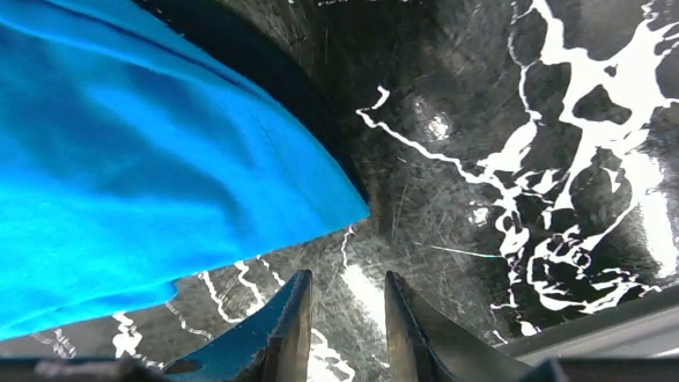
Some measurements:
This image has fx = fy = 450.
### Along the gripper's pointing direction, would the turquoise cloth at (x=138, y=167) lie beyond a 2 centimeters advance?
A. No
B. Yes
A

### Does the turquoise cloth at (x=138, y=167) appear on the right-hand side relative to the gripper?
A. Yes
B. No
B

